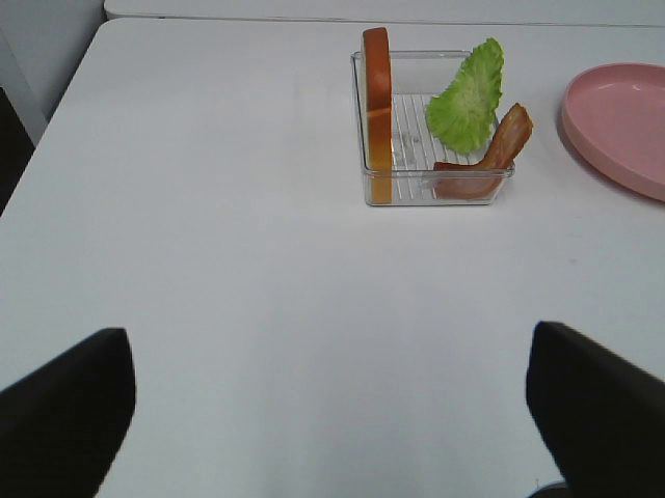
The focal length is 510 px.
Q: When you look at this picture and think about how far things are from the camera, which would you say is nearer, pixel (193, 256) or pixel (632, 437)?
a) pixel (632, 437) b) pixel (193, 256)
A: a)
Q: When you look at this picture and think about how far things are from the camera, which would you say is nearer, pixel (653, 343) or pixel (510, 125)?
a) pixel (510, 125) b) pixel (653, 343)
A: b)
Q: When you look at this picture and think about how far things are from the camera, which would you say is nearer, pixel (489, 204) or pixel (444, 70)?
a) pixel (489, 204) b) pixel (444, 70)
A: a)
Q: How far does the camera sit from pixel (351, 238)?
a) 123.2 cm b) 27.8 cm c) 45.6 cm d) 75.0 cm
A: c)
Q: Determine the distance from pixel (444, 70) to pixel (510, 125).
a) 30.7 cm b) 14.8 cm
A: b)
